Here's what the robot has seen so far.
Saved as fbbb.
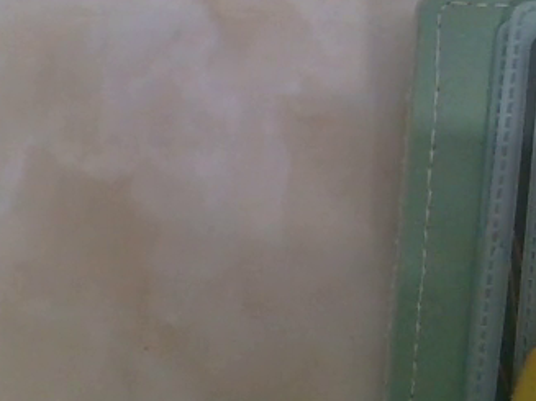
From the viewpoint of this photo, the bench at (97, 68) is 11 cm away.
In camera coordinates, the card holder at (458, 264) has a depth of 10 cm.
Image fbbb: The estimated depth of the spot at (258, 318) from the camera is 11 cm.
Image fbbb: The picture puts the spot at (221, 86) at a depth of 11 cm.
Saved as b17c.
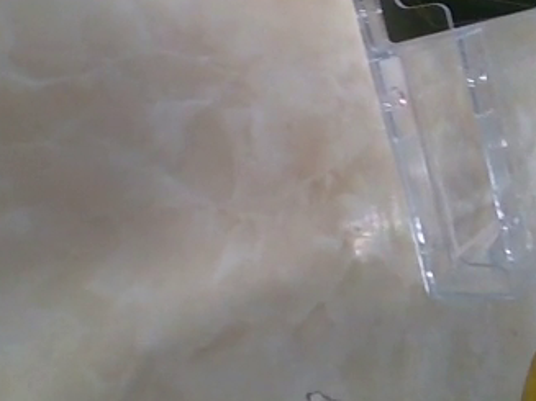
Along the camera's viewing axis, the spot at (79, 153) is 15 cm out.
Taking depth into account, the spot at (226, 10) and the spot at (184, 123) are 4 cm apart.
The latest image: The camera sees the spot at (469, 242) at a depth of 29 cm.
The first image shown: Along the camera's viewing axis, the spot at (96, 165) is 11 cm out.
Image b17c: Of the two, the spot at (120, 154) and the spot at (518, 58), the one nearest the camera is the spot at (120, 154).
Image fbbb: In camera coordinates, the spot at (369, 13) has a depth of 11 cm.
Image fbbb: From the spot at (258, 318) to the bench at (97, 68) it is 5 cm.
